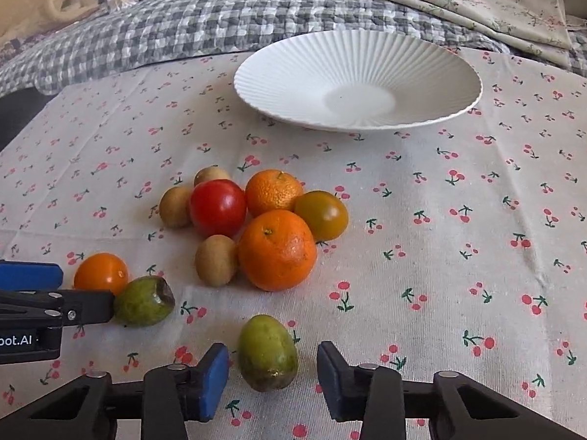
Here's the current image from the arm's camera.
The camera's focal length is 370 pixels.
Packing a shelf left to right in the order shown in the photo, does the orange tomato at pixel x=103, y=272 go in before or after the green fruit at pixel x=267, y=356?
before
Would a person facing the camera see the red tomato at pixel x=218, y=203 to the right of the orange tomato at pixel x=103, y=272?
no
